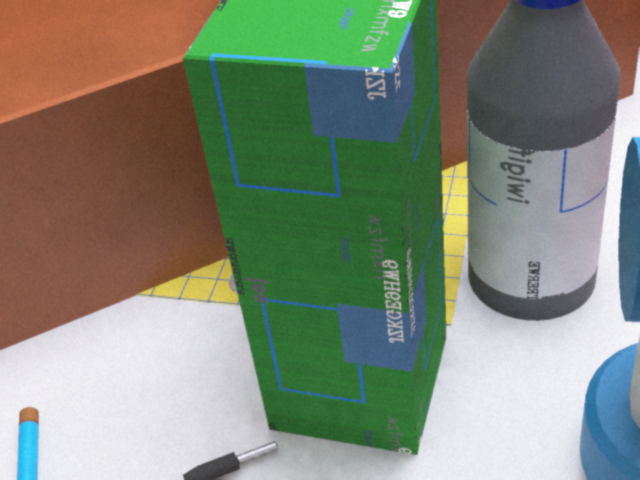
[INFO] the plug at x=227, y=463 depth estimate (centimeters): 41.2
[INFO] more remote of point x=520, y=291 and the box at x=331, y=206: point x=520, y=291
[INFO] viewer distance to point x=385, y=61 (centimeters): 28.8
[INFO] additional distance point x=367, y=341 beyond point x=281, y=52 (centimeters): 7.3
